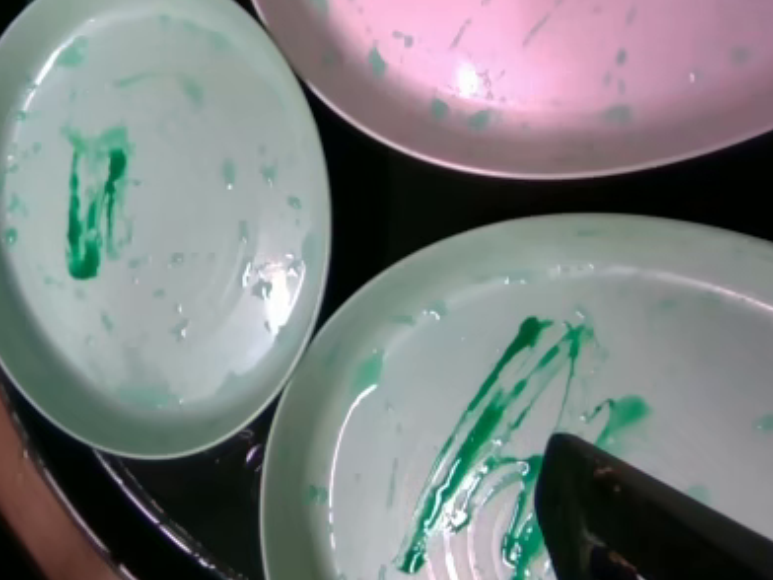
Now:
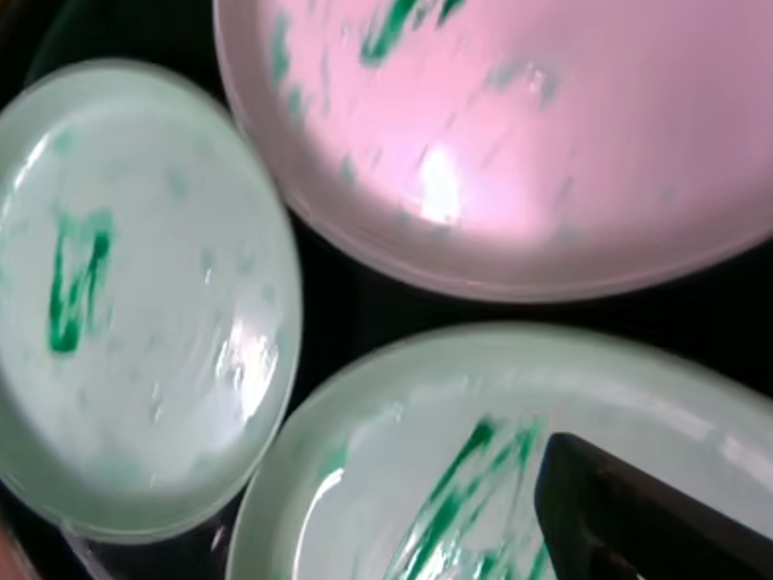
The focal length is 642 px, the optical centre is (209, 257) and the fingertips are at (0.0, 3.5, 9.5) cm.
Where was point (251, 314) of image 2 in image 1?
[277, 222]
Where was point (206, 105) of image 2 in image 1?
[221, 2]
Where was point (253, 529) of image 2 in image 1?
[286, 445]
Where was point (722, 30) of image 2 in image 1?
out of view
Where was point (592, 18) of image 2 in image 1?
out of view
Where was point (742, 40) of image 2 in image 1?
out of view
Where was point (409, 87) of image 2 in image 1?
out of view
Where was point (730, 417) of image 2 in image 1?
out of view
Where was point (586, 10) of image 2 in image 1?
out of view
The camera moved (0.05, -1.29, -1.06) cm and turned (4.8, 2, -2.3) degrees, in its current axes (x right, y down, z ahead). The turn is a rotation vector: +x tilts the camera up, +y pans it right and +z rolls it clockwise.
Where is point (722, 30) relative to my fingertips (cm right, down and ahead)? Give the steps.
Same point in image 1: out of view, so can't triangulate
Estimated depth ≈ 15.1 cm
Right of the camera = (x − centre x) × depth / focal length = (722 − 209) × 15.1 / 642 = 12.1 cm
Down from the camera = (y − centre y) × depth / focal length = (30 − 257) × 15.1 / 642 = -5.3 cm
From the fingertips = (right, down, depth) − fingertips = (12.1, -5.3, 15.1) − (0.0, 3.5, 9.5) = (12.1, -8.8, 5.6) cm
Is that point where the fingertips would close? no
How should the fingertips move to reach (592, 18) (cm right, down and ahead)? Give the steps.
Same point in image 1: out of view, so can't triangulate
Estimated depth ≈ 16.8 cm
Right of the camera ≈ 10.2 cm
Down from the camera ≈ -6.3 cm
From the fingertips = (right, down, depth) − fingertips = (10.2, -6.3, 16.8) − (0.0, 3.5, 9.5) = (10.2, -9.8, 7.3) cm
Is that point where the fingertips would close? no
